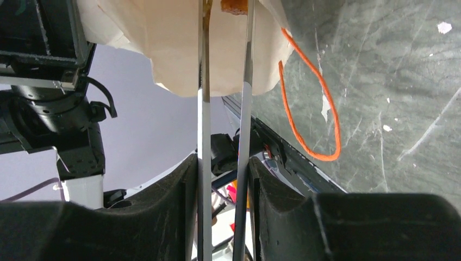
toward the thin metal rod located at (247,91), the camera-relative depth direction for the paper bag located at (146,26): closer
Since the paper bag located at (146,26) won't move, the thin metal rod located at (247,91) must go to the left in the image to meet it.
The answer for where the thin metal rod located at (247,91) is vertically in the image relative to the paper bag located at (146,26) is down.
